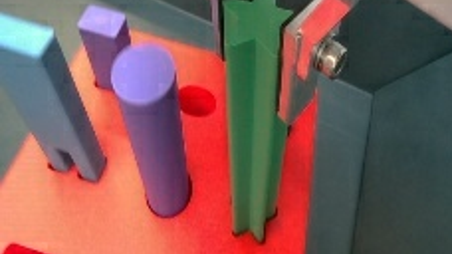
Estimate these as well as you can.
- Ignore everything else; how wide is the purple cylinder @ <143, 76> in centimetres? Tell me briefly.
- roughly 2.8 centimeters
